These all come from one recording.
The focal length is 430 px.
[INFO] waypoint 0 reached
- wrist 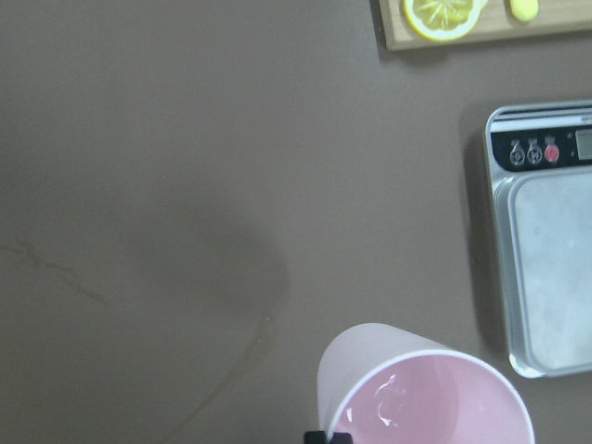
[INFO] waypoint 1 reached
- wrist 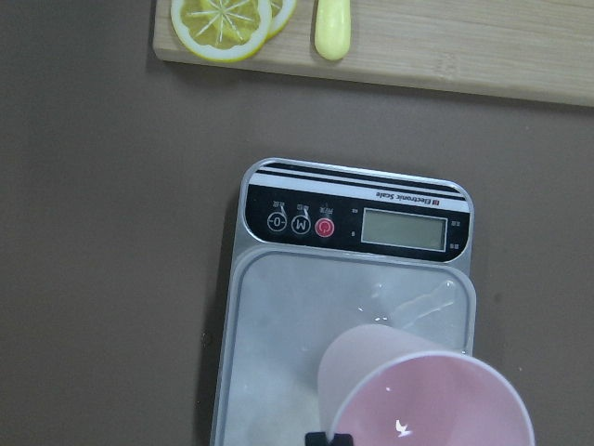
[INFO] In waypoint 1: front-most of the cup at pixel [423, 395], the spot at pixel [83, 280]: The cup at pixel [423, 395].
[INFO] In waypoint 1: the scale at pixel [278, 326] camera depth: 24 cm.
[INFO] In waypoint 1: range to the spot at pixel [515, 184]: 30 cm.
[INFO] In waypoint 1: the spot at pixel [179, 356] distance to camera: 27 cm.
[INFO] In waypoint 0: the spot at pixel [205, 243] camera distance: 32 cm.
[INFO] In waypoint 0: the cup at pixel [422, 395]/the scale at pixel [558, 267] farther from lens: The scale.
